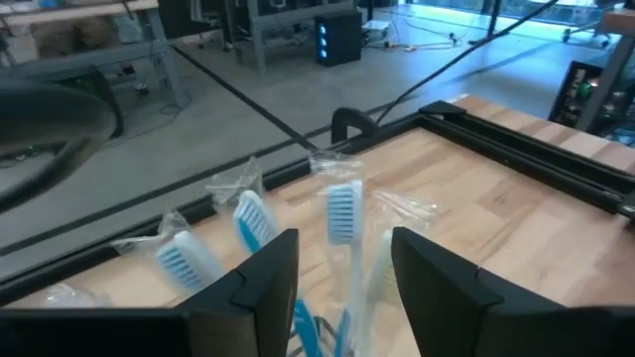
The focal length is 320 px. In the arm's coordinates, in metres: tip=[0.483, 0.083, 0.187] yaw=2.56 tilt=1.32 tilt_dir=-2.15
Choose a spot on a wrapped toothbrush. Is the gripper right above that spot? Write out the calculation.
Wrapped toothbrush: at (345, 214)
Where the gripper would land: below the image
Error right in the image ≈ 0.002 m
Error up in the image ≈ 0.032 m
Image right, in the arm's axes = (cos(yaw), sin(yaw)) = (cos(2.56), sin(2.56)) = (-0.836, 0.549)
Image up, in the arm's axes = (-sin(yaw), cos(yaw)) = (-0.549, -0.836)
Move = error right × image right + error up × image up = 0.002 × (-0.836, 0.549) + 0.032 × (-0.549, -0.836) = (-0.019, -0.026) m
New position = tip + move = (0.483, 0.083) + (-0.019, -0.026) = (0.464, 0.057) m
Length of the move = √((-0.019)² + (-0.026)²) = 0.032 m
Lined up (within 0.02 m)? 0.032 ≥ 0.02, so no
